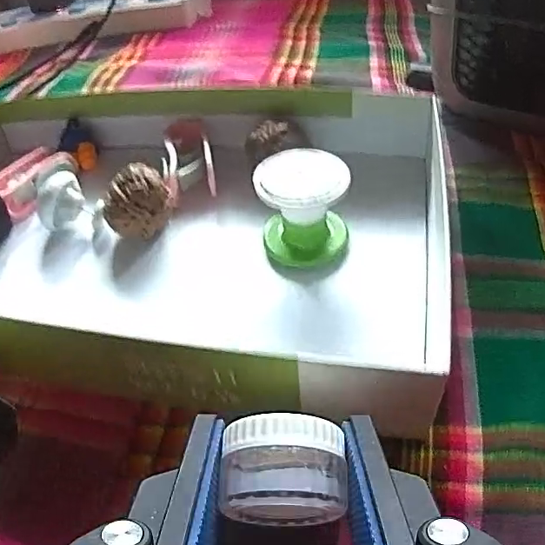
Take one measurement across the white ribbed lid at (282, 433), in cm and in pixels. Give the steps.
True span ≈ 2.4 cm
Opposite edges: (223, 433), (342, 434)
Apparent span = √((342 - 223)² + (434 - 433)²) = 119 px
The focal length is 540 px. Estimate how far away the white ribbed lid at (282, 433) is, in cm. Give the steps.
Distance = focal length · true span / apparent span = 540 · 2.4 / 119 = 10.9 cm
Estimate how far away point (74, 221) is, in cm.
22.2
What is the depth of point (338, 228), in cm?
20.6
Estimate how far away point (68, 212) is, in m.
0.217
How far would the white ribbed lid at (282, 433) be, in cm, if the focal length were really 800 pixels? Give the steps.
Distance = focal length · true span / apparent span = 800 · 2.4 / 119 = 16.1 cm
